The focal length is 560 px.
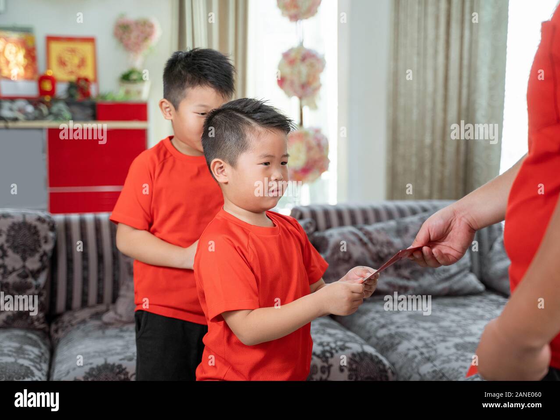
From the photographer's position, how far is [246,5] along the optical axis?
12.3 ft

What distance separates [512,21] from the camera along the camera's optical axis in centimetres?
295

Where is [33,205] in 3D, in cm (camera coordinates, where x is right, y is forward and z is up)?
(-163, 368, 3)

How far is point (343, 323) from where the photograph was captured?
2.09 meters

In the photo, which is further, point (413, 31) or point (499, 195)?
point (413, 31)

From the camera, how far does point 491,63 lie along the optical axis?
3143mm

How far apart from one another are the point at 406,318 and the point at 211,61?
4.18 feet

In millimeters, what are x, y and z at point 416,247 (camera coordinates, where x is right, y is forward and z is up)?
(189, 775, -51)

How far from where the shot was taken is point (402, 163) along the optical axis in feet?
12.1

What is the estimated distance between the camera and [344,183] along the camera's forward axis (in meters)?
4.01

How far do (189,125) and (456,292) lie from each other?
157 cm

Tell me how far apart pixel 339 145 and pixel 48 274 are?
249 cm

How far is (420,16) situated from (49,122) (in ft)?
8.20

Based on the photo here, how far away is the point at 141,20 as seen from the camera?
4.06 meters

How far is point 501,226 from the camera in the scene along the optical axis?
96.9 inches

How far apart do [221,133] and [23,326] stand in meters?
1.41

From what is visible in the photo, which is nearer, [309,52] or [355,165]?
[309,52]

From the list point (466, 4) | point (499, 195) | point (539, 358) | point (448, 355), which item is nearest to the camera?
point (539, 358)

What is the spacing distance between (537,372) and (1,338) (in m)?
1.71

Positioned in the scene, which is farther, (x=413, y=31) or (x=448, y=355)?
(x=413, y=31)

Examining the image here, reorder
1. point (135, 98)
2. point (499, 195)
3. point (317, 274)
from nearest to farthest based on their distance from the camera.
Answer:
point (499, 195) → point (317, 274) → point (135, 98)

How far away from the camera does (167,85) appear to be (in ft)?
3.30

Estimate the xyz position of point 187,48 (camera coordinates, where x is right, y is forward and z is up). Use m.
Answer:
(-0.19, 1.12, 0.32)
